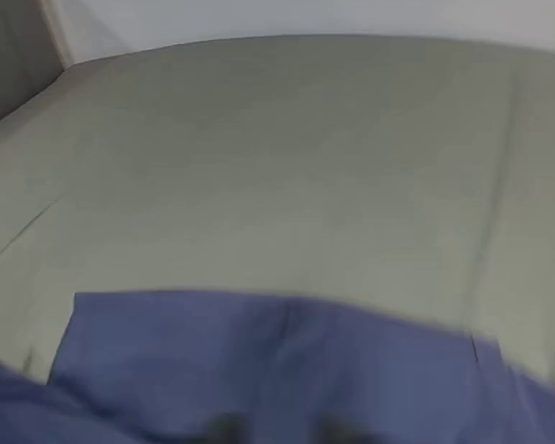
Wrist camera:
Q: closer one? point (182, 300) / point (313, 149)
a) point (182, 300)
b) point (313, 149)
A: a)
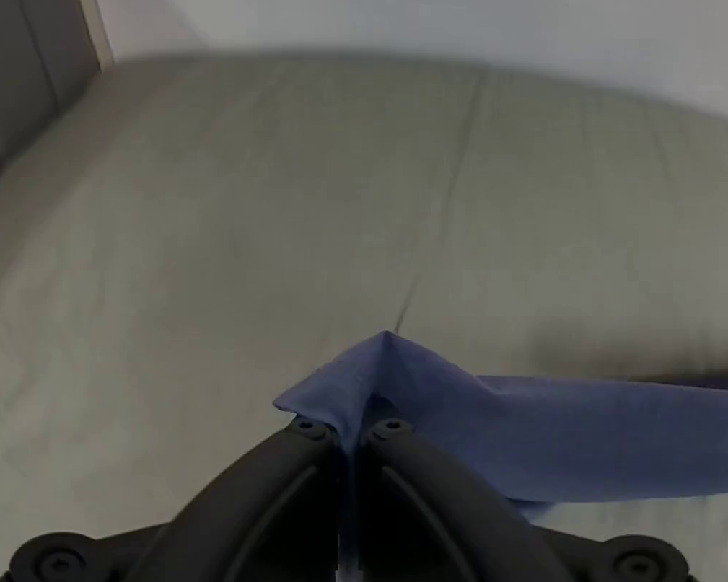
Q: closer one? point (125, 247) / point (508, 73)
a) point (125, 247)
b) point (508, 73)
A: a)
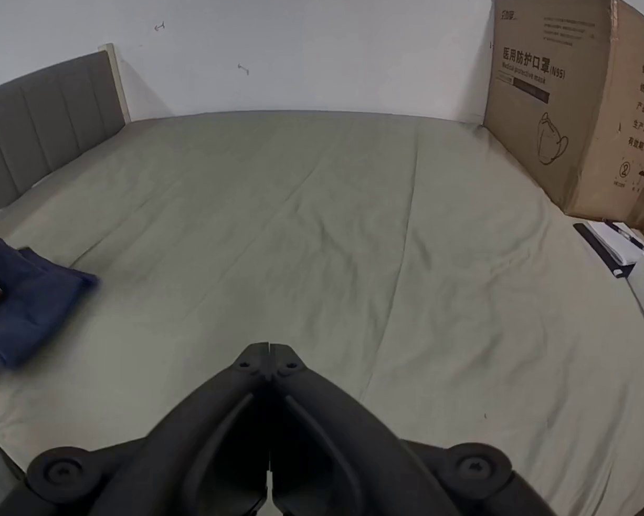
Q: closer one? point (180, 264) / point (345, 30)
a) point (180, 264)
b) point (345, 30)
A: a)
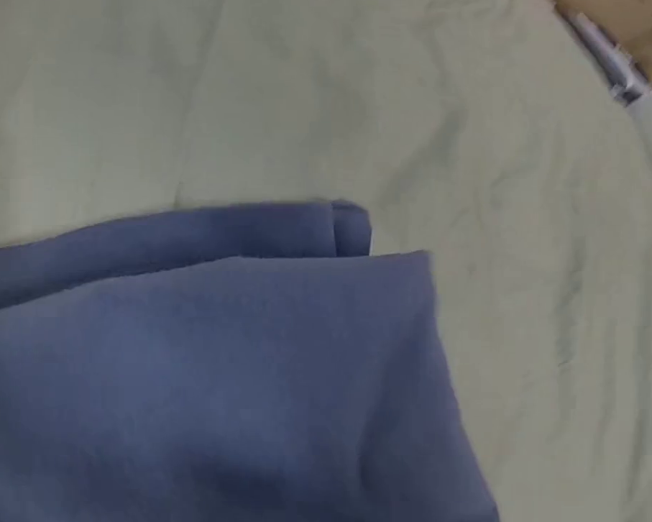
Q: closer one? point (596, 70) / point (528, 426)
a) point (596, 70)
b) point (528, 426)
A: b)
